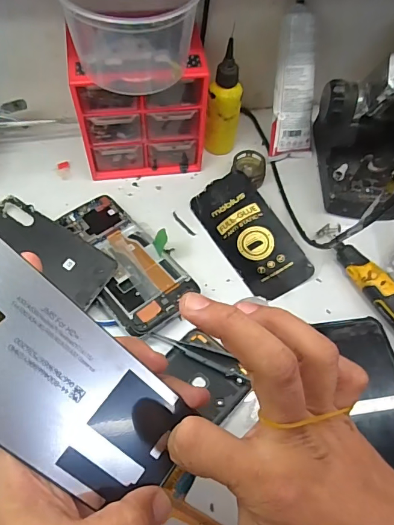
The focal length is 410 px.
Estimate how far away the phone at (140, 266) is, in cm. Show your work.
Edges: (72, 210), (171, 320)
Physical size across the view ≈ 14.3 cm
Apparent size = √((171 - 72)² + (320 - 210)²) = 148 px
Depth = focal length · physical size / apparent size = 410 · 14.3 / 148 = 39.6 cm
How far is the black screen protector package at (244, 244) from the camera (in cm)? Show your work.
Edges: (211, 182), (291, 290)
Physical size across the view ≈ 14.1 cm
Apparent size = √((291 - 211)² + (290 - 182)²) = 134 px
Depth = focal length · physical size / apparent size = 410 · 14.1 / 134 = 43.1 cm
